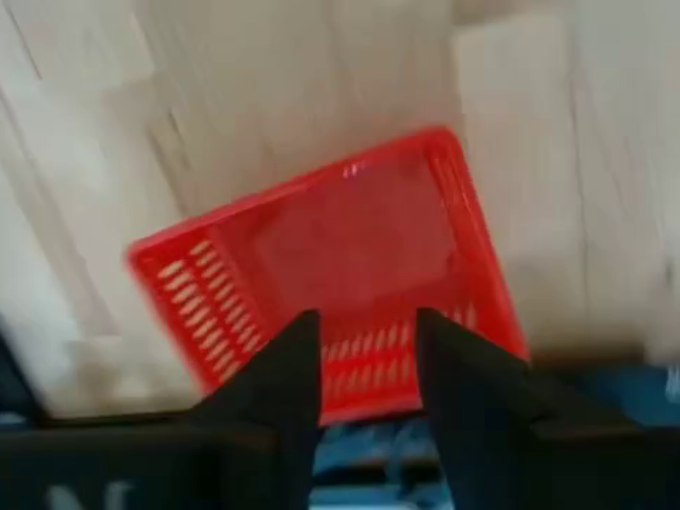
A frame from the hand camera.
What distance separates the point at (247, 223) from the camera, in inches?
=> 10.2 inches
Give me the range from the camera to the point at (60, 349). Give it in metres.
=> 0.339 metres
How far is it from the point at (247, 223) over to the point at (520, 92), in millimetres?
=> 156 millimetres
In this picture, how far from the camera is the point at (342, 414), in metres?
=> 0.236 metres
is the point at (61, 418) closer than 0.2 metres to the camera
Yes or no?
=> No
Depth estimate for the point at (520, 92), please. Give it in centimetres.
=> 21.4 centimetres
